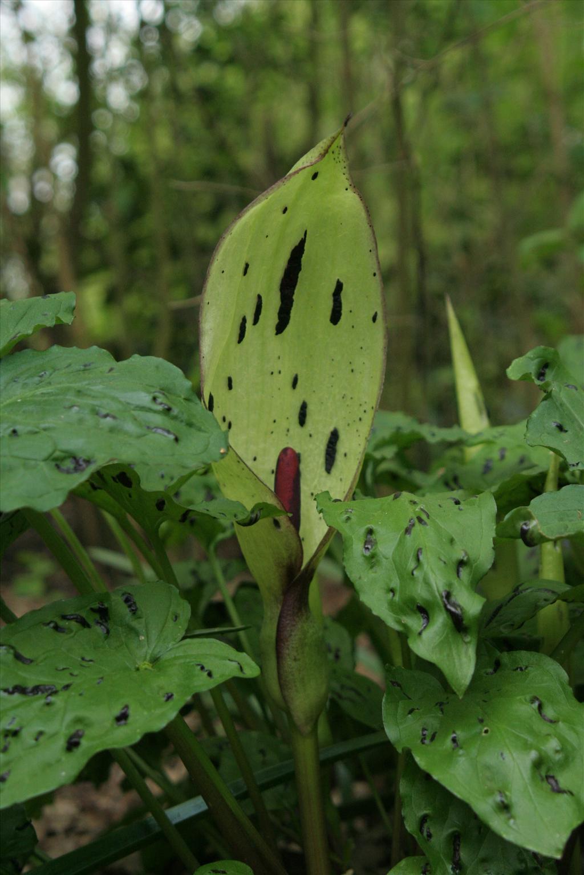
<question>In the real world, how wide is the green plant stem @ column 551, row 571?</question>
<answer>approx. 0.4 inches</answer>
<question>Along the viewing direction, how far away is the green plant stem @ column 551, row 571?</question>
<answer>approx. 19.4 inches</answer>
